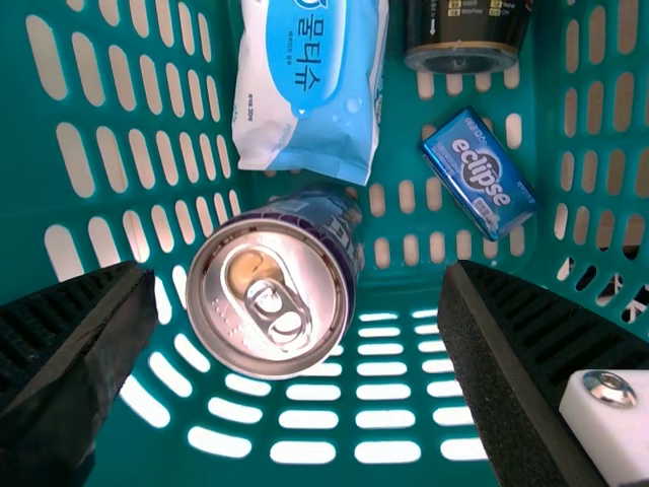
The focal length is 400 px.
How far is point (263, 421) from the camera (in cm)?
17.3
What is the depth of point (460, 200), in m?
0.244
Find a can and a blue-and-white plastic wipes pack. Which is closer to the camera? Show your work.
Can: pixel (271, 279), depth ≈ 12.7 cm
Blue-and-white plastic wipes pack: pixel (309, 81), depth ≈ 21.1 cm
Depths: 12.7 < 21.1
Closer: can
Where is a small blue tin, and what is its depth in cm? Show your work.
Pixel: (474, 166)
Opposite edges: (443, 126), (518, 226)
Apparent size = √((518 − 443)² + (226 − 126)²) = 125 px
Actual size ≈ 7.6 cm
Depth = focal length × actual size / apparent size = 400 × 7.6 / 125 = 24.3 cm
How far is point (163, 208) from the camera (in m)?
0.184
